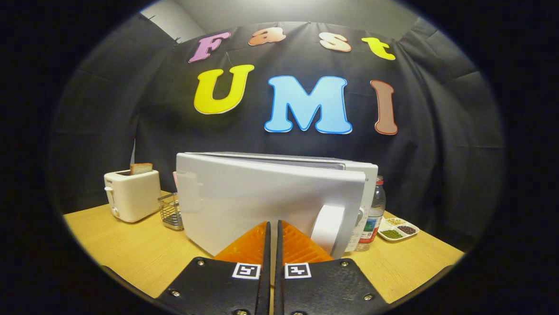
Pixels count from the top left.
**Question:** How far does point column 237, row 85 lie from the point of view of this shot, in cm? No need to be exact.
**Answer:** 61

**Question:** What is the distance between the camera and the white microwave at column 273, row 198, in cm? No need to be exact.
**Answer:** 15

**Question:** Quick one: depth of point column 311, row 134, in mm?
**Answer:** 580

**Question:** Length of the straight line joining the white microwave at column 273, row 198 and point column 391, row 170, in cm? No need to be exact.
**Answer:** 65

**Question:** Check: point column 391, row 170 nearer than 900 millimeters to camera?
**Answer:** yes

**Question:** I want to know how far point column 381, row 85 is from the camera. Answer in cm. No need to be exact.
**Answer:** 55

